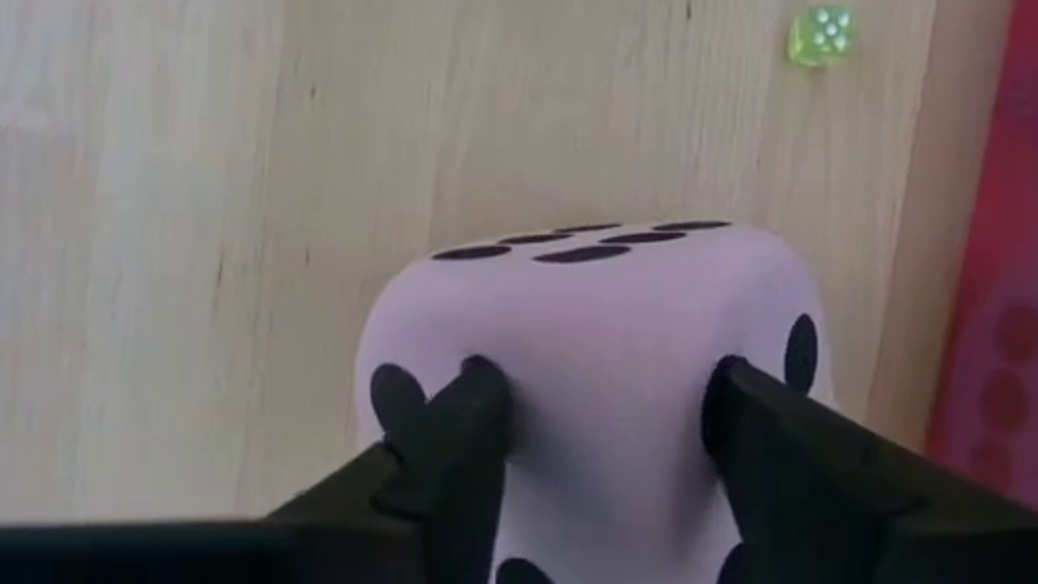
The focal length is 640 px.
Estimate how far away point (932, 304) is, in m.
0.19
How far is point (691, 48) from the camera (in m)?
0.18
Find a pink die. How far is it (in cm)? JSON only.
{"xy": [608, 310], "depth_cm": 9.7}
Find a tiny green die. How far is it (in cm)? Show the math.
Pixel: (823, 28)
Opposite edges: (790, 36), (853, 36)
Size in pixels = 853 − 790 = 63 px
Actual size ≈ 1.8 cm
Depth = focal length × actual size / size in pixels = 640 × 1.8 / 63 = 18.3 cm
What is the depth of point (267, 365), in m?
0.18
